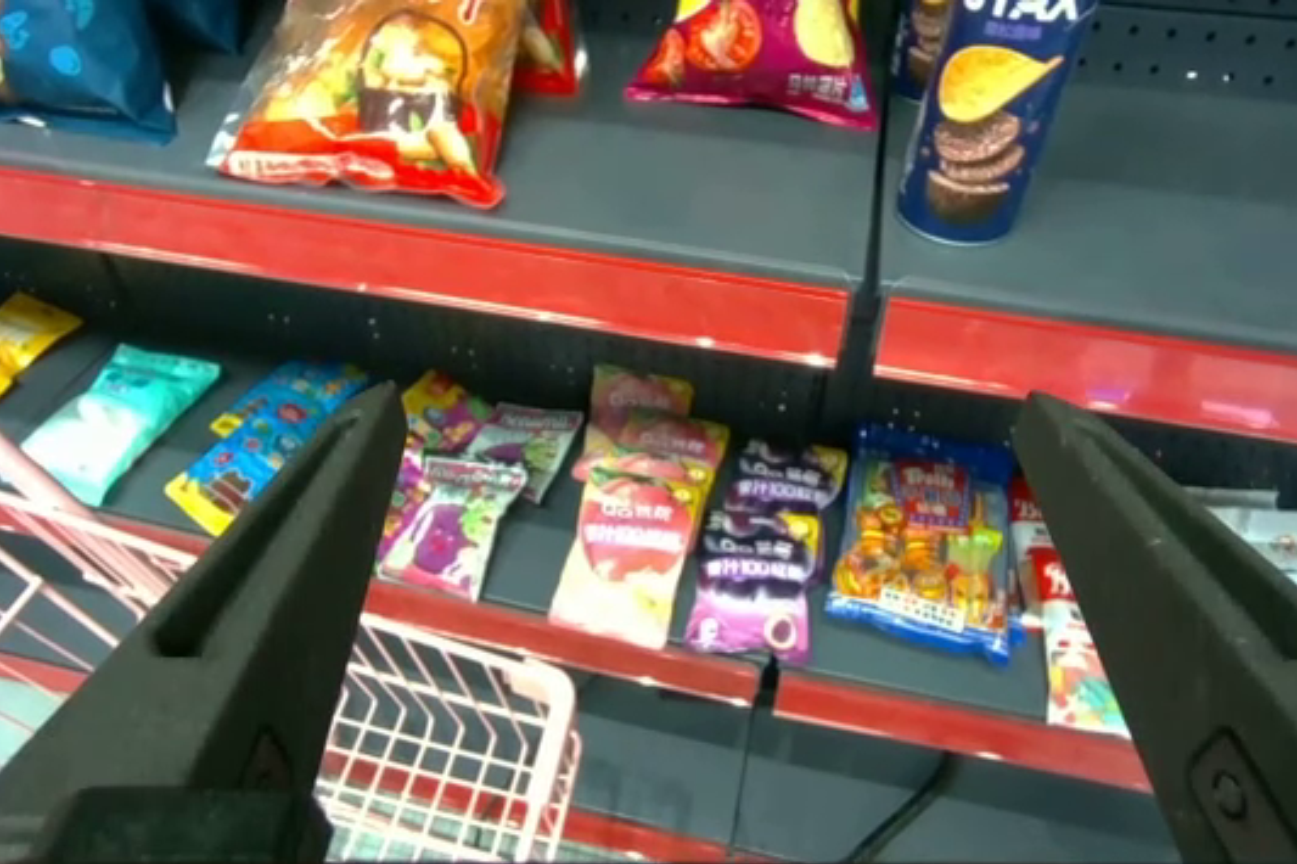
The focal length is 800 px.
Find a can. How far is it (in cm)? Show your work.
Position in the image: (1011, 45)
Edges: (928, 87), (1048, 132)
Apparent size = sqrt((1048 - 928)**2 + (132 - 87)**2) = 128 px
Real size ~ 6.3 cm
Distance = focal length * real size / apparent size = 800 * 6.3 / 128 = 39.4 cm
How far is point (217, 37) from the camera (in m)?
0.591
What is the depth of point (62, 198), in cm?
48.8
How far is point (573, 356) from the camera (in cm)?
89.4
